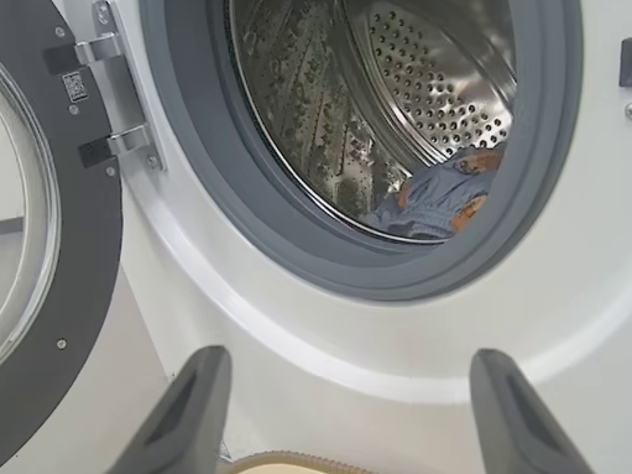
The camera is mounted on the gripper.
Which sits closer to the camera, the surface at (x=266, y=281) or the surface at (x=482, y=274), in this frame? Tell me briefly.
The surface at (x=482, y=274) is nearer.
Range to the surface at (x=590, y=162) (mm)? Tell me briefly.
Estimated at 315 mm.
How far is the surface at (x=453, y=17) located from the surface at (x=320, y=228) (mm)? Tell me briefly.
About 335 mm apart.
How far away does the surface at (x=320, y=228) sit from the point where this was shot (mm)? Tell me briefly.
About 525 mm.
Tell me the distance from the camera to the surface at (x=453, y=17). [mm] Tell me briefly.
Its depth is about 711 mm.
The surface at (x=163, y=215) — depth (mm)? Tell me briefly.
Somewhere near 578 mm.
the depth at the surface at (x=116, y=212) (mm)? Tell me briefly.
Roughly 545 mm.
